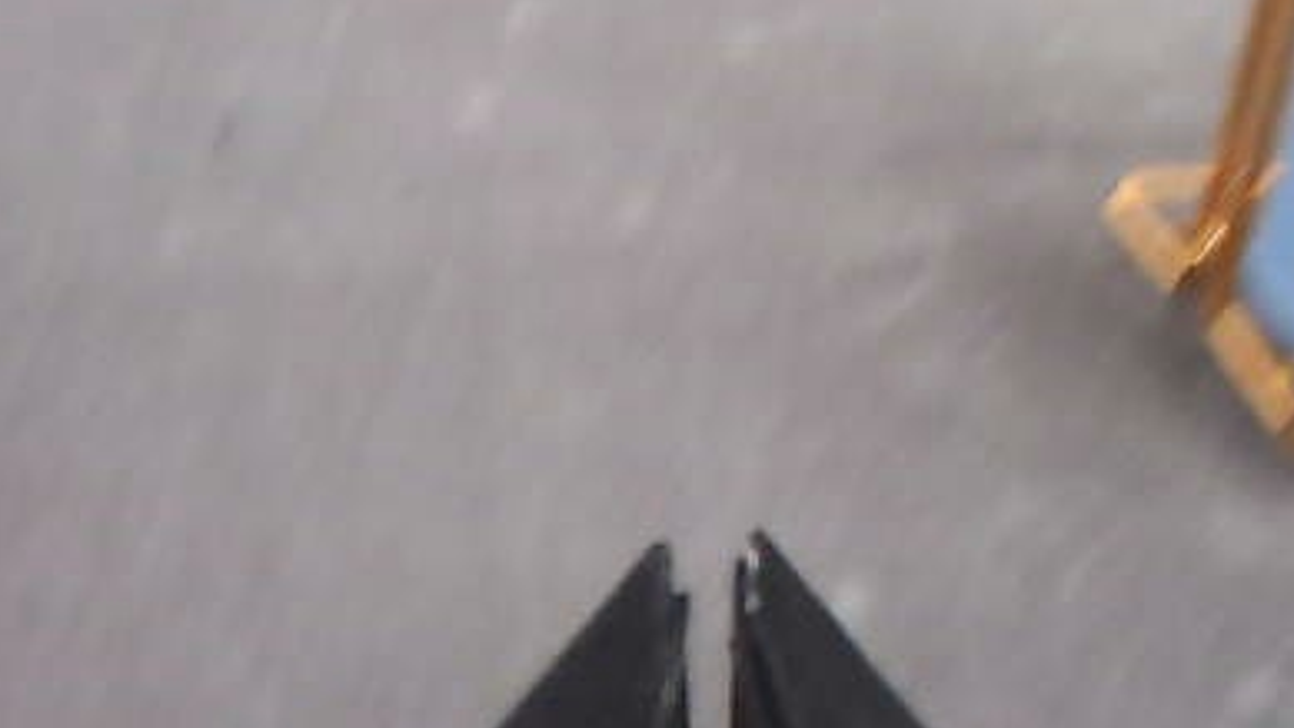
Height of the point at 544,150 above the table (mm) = 0
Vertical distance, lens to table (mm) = 224
